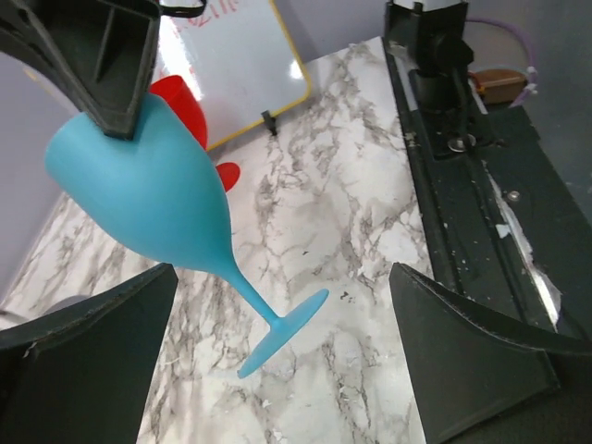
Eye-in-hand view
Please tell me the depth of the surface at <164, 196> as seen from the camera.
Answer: It's roughly 7.7 in from the lens.
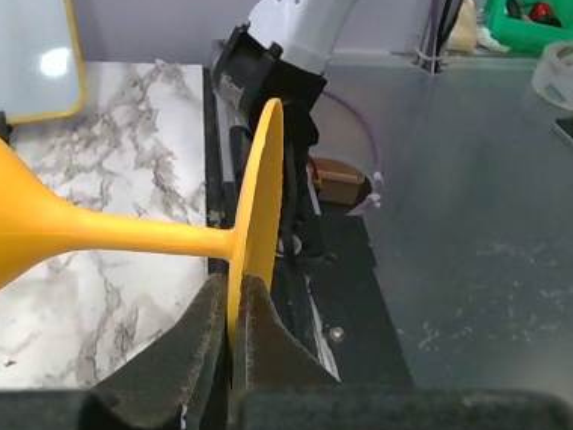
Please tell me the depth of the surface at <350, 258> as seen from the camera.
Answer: It's roughly 20.4 in from the lens.
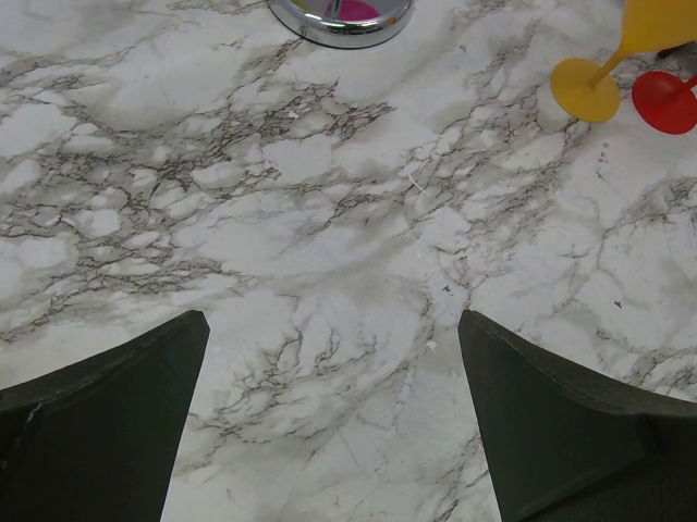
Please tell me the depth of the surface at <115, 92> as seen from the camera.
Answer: It's roughly 13.6 in from the lens.
